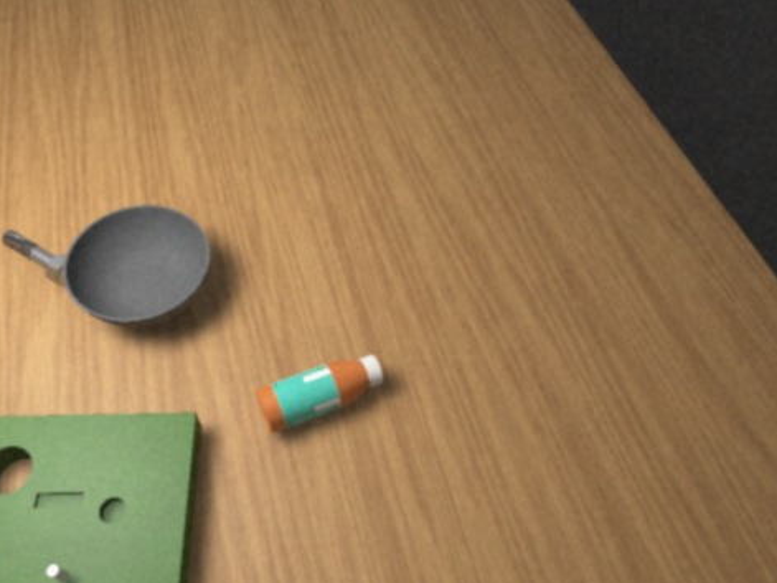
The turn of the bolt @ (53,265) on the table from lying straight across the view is 30 degrees.
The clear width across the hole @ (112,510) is 0.02 m.
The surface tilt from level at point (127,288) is 1 degree.
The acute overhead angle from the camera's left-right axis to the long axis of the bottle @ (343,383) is 26 degrees.
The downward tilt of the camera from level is 55 degrees.
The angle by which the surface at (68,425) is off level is 0 degrees.
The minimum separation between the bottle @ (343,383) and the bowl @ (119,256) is 0.12 m.
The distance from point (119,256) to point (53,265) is 0.07 m.
